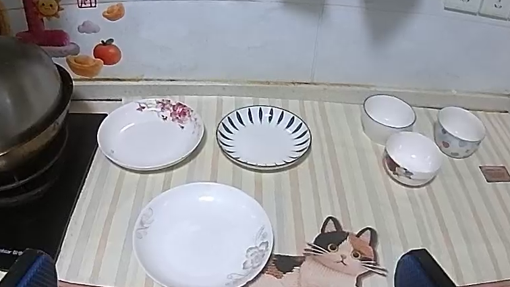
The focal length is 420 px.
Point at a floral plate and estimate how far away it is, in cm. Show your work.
Pixel: (150, 136)
Edges: (97, 138), (204, 132)
Size in the image = √((204 - 97)² + (138 - 132)²) = 107 px
Real size ≈ 21.1 cm
Depth = focal length × real size / size in the image = 420 × 21.1 / 107 = 82.8 cm
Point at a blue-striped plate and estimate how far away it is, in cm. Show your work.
Pixel: (264, 137)
Edges: (216, 134), (311, 142)
Size in the image = √((311 - 216)² + (142 - 134)²) = 95 px
Real size ≈ 18.7 cm
Depth = focal length × real size / size in the image = 420 × 18.7 / 95 = 82.7 cm
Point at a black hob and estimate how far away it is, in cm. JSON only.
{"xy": [5, 220], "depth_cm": 63.7}
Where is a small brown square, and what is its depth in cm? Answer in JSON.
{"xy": [494, 173], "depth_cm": 74.0}
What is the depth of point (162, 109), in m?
0.881
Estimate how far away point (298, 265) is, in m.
0.596
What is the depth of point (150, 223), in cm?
64.6
